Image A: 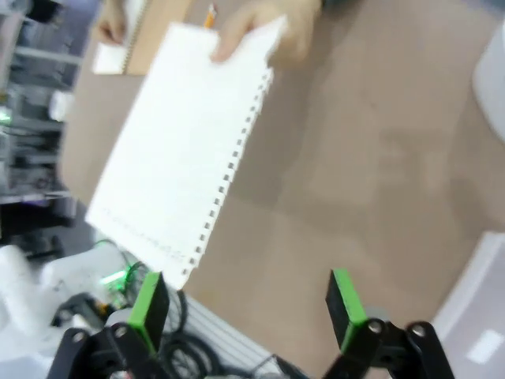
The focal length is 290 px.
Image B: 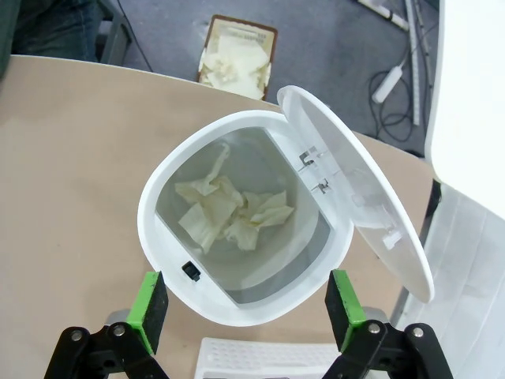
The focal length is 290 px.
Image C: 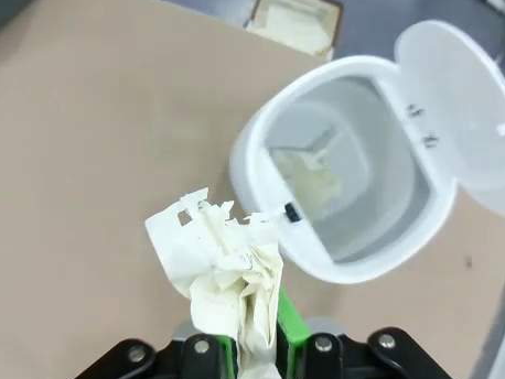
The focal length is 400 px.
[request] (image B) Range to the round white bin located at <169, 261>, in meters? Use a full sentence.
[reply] The round white bin located at <169, 261> sits 0.169 metres from the camera.
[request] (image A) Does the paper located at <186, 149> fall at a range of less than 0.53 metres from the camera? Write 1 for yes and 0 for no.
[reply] 1
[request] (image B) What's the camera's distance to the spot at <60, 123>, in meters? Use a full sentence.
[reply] The distance from the camera to the spot at <60, 123> comes out to 0.254 metres.
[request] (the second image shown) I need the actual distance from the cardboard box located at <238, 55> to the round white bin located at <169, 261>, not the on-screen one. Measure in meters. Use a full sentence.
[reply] Measured point to point, the cardboard box located at <238, 55> and the round white bin located at <169, 261> are 0.973 metres apart.
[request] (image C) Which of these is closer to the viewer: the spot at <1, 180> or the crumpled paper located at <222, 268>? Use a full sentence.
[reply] Looking at the spot at <1, 180> and the crumpled paper located at <222, 268>, what sits nearer the lens is the crumpled paper located at <222, 268>.
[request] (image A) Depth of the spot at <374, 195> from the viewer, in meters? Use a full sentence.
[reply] The camera sees the spot at <374, 195> at a depth of 0.321 metres.
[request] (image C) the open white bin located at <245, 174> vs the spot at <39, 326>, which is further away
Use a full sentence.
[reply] Comparing the open white bin located at <245, 174> with the spot at <39, 326>, the object at greater depth is the spot at <39, 326>.
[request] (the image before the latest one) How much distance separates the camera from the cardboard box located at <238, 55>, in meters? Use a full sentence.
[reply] In camera coordinates, the cardboard box located at <238, 55> has a depth of 0.967 metres.
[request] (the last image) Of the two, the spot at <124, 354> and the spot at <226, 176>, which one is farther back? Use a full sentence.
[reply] Of the spot at <124, 354> and the spot at <226, 176>, the one sitting further away is the spot at <226, 176>.
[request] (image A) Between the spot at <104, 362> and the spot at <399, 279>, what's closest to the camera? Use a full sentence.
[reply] The nearer to the camera, of the spot at <104, 362> and the spot at <399, 279>, is the spot at <104, 362>.
